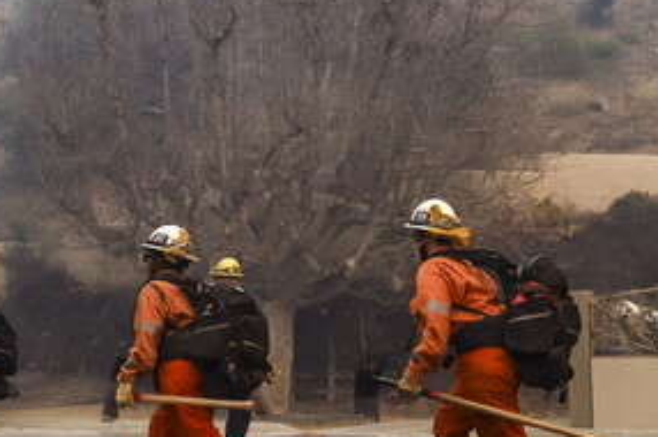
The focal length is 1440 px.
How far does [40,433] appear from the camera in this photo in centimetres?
2223

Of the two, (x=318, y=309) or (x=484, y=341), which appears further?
(x=318, y=309)

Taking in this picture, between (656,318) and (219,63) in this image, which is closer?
(656,318)

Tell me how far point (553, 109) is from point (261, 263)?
31.5 meters

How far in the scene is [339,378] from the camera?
101ft

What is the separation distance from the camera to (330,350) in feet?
99.1

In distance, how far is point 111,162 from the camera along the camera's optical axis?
25.2 metres

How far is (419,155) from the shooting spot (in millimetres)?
25337

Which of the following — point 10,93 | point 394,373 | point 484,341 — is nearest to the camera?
point 484,341

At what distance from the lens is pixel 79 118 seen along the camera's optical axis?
2515 cm

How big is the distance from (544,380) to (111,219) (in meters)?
25.4

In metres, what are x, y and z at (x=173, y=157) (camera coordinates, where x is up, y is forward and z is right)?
(1.08, 25.66, -2.71)

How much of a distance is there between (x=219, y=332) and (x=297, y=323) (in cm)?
2369

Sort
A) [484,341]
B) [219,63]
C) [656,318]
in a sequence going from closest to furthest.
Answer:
[484,341] < [656,318] < [219,63]

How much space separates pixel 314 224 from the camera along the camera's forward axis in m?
25.3

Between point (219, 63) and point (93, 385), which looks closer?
point (219, 63)

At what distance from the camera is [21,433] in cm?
2244

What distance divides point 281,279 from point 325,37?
14.3 feet

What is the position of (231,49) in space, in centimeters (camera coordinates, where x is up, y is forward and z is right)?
(298, 2561, -172)

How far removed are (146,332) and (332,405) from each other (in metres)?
21.4

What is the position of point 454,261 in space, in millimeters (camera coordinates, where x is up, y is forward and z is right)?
(-231, 7799, 677)

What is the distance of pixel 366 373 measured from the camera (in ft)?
26.2

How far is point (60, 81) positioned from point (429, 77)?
6314 millimetres
